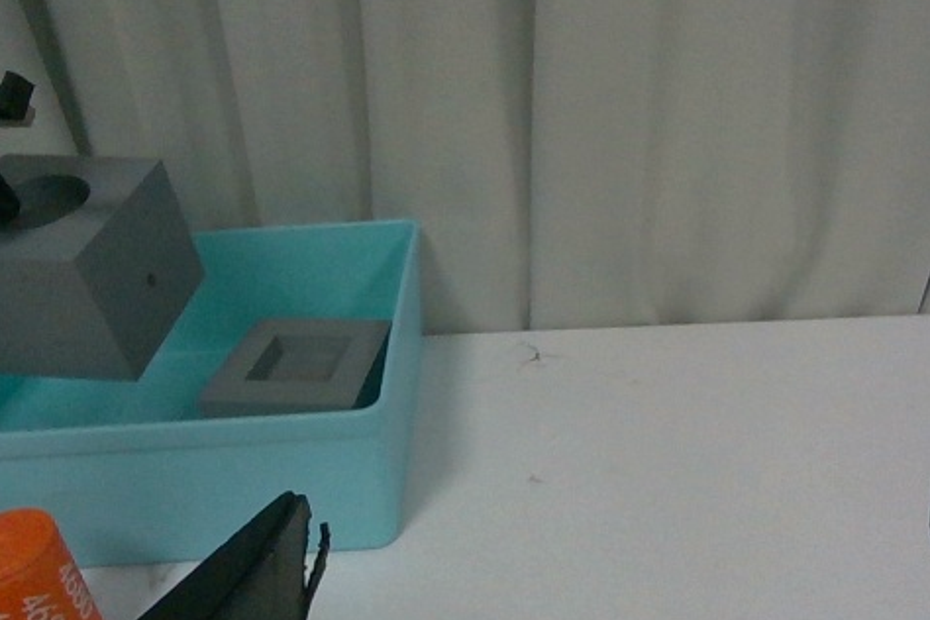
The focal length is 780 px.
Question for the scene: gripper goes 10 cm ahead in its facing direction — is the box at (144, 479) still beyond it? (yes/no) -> yes
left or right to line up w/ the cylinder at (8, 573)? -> left
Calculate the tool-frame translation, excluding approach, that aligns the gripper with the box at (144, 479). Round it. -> left: 20 cm, then down: 19 cm
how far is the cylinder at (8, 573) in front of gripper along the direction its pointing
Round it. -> roughly 15 cm
